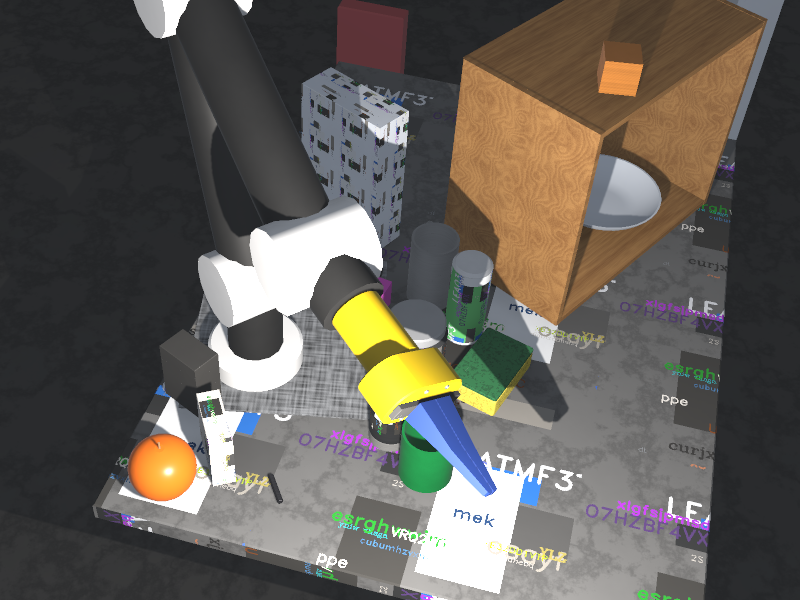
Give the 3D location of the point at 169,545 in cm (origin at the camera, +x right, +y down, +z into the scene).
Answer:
(-45.9, 48.9, 218.6)

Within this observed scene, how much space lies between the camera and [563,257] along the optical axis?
144.3cm

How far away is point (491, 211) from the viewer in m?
1.498

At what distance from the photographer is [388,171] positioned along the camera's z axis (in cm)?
151.5

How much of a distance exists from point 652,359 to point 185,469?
0.644 metres

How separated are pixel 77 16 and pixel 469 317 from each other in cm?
254.9

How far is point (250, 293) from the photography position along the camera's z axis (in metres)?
1.292

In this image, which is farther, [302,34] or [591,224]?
[302,34]

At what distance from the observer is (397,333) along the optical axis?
3.437 ft

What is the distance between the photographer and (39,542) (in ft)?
7.130

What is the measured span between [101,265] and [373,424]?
5.209 feet

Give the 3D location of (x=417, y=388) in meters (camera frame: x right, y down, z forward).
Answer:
(0.016, 0.081, 1.003)

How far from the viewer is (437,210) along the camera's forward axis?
1.683 metres

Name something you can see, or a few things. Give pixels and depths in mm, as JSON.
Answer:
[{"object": "block", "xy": [619, 68], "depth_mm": 1328}, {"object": "box", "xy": [189, 369], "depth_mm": 1311}]

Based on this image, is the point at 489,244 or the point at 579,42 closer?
the point at 579,42

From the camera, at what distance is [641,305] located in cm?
156.3

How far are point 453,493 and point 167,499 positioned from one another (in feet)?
1.100

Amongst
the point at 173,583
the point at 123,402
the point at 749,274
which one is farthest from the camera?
the point at 749,274
